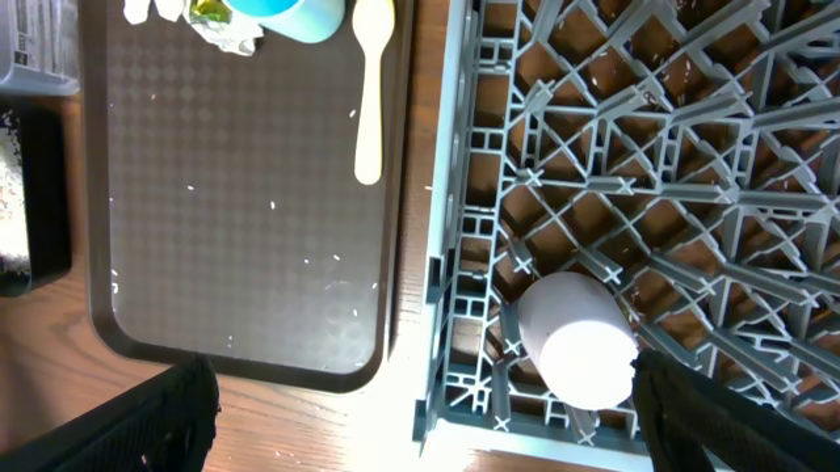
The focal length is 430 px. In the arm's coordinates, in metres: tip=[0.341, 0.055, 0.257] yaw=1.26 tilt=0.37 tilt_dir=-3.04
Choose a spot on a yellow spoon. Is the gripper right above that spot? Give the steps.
Yellow spoon: pixel (381, 24)
Spot straight below the gripper: (466, 248)
Offset right in the picture ≈ -0.069 m
Offset up in the picture ≈ 0.179 m
Picture right, in the arm's axes = (cos(yaw), sin(yaw)) = (cos(1.26), sin(1.26)) = (0.306, 0.952)
Picture up, in the arm's axes = (-sin(yaw), cos(yaw)) = (-0.952, 0.306)
Move = offset right · picture right + offset up · picture up = -0.069 · (0.306, 0.952) + 0.179 · (-0.952, 0.306) = (-0.192, -0.011) m
New position = tip + move = (0.341, 0.055) + (-0.192, -0.011) = (0.149, 0.044) m
Distance to move = √((-0.192)² + (-0.011)²) = 0.192 m
Lined up (within 0.02 m)? 0.192 ≥ 0.02, so no
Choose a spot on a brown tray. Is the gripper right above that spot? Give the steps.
Brown tray: pixel (243, 235)
Spot straight below the gripper: (466, 248)
Offset right in the picture ≈ -0.203 m
Offset up in the picture ≈ 0.006 m
Picture right, in the arm's axes = (cos(yaw), sin(yaw)) = (cos(1.26), sin(1.26)) = (0.306, 0.952)
Picture up, in the arm's axes = (-sin(yaw), cos(yaw)) = (-0.952, 0.306)
Move = offset right · picture right + offset up · picture up = -0.203 · (0.306, 0.952) + 0.006 · (-0.952, 0.306) = (-0.068, -0.191) m
New position = tip + move = (0.341, 0.055) + (-0.068, -0.191) = (0.273, -0.136) m
Distance to move = √((-0.068)² + (-0.191)²) = 0.203 m
Lined up (within 0.02 m)? 0.203 ≥ 0.02, so no
